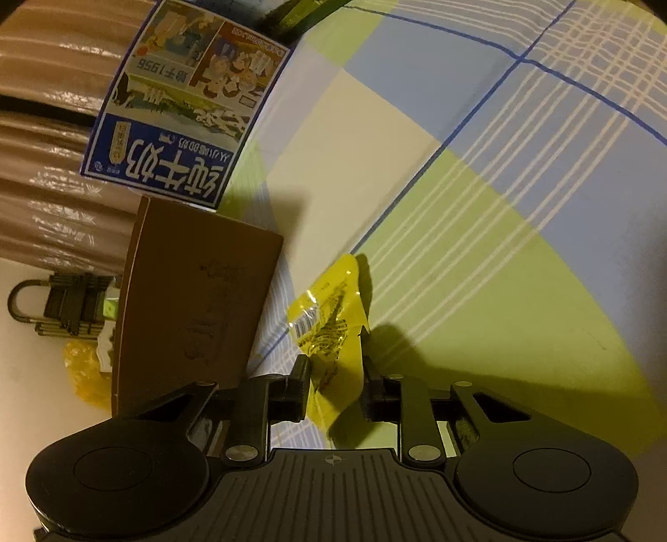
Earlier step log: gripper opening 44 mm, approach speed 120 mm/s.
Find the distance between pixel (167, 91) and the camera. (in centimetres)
31.1 cm.
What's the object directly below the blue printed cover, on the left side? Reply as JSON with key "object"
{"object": "brown cardboard box"}
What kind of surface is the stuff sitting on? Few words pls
Checked tablecloth or sheet
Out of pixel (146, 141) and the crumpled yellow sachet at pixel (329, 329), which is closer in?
The crumpled yellow sachet at pixel (329, 329).
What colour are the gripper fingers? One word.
Black
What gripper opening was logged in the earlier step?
The logged gripper opening was 44 mm.
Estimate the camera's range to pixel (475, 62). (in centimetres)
13.7 cm.
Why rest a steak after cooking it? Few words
So it retains its juices
